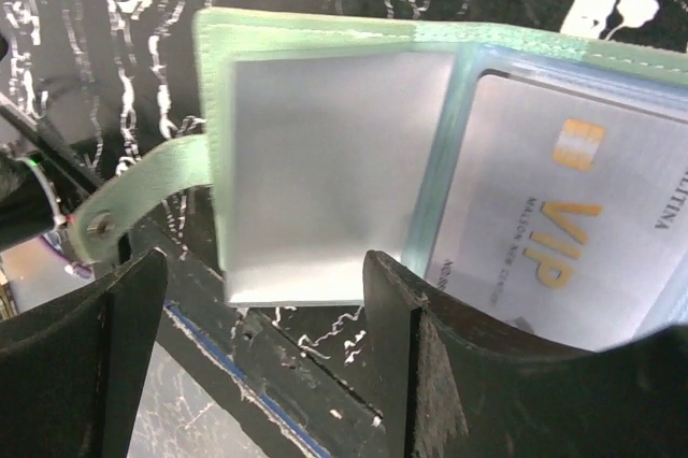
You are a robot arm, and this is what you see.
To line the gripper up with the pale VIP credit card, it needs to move 3.1 inches right.
